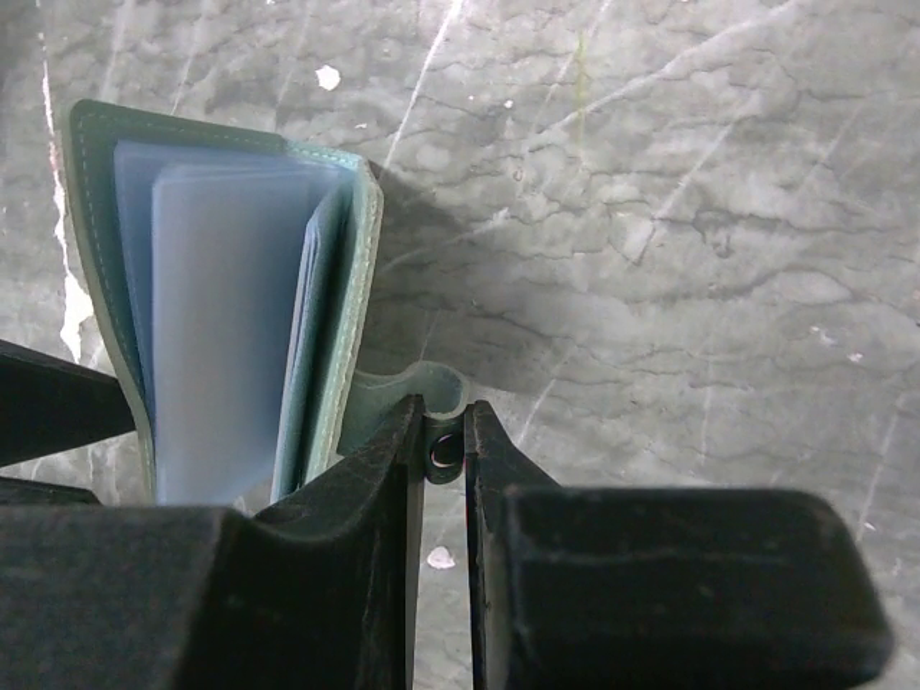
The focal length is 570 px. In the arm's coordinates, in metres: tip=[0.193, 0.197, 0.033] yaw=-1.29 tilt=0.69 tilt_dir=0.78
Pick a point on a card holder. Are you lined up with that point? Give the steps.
Card holder: pixel (256, 398)
Going straight down, the gripper lands at: (490, 375)
Error right in the image ≈ -0.055 m
Error up in the image ≈ -0.002 m
Image right, in the arm's axes = (cos(yaw), sin(yaw)) = (cos(-1.29), sin(-1.29)) = (0.277, -0.961)
Image up, in the arm's axes = (-sin(yaw), cos(yaw)) = (0.961, 0.277)
Move = error right × image right + error up × image up = -0.055 × (0.277, -0.961) + (-0.002) × (0.961, 0.277) = (-0.017, 0.052) m
Target = tip + move = (0.193, 0.197) + (-0.017, 0.052) = (0.176, 0.249) m
Length of the move = √((-0.017)² + 0.052²) = 0.055 m
Lined up (within 0.02 m)? 0.055 ≥ 0.02, so no
